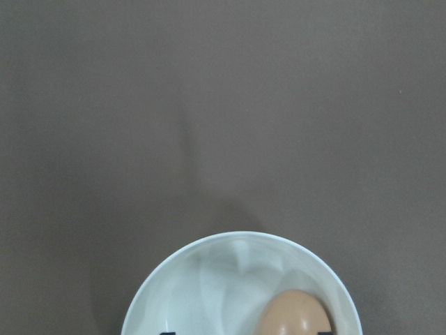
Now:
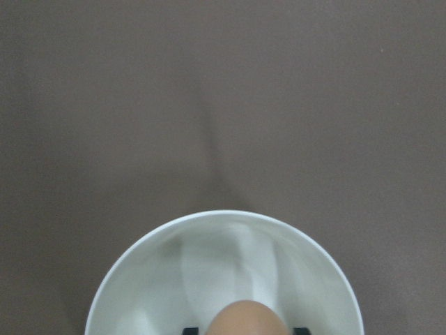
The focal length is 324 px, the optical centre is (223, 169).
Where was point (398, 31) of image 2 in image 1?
[414, 74]
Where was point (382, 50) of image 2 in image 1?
[400, 91]
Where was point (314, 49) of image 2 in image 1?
[341, 89]
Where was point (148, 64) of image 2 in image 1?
[198, 98]
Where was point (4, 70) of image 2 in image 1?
[74, 100]
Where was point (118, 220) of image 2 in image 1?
[168, 233]
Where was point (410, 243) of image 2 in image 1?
[424, 261]
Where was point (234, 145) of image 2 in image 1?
[271, 170]
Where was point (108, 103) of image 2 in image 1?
[163, 131]
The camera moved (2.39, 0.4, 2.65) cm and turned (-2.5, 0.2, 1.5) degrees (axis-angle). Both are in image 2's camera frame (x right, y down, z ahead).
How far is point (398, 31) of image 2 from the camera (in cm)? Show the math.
Match in image 1: (414, 74)
Lens distortion: small
Without the rotation = (414, 74) rotated by (2.5, -0.2, -1.5) degrees = (412, 54)
Parallax in y = 54 - 31 = 23 px
Pixels from centre = 54 - 169 = -115 px
Depth = (focal length * move down - pixels from centre * move ahead) / parallax = (324 * 0.4 - (-115) * 2.65) / 23 = (129.6 - (-304.75)) / 23 = 434.35 / 23 = 18.9 cm
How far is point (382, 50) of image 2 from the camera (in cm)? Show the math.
Match in image 1: (400, 91)
Lens distortion: small
Without the rotation = (400, 91) rotated by (2.5, -0.2, -1.5) degrees = (398, 71)
Parallax in y = 71 - 50 = 21 px
Pixels from centre = 71 - 169 = -98 px
Depth = (focal length * move down - pixels from centre * move ahead) / parallax = (324 * 0.4 - (-98) * 2.65) / 21 = (129.6 - (-259.7)) / 21 = 389.3 / 21 = 18.5 cm
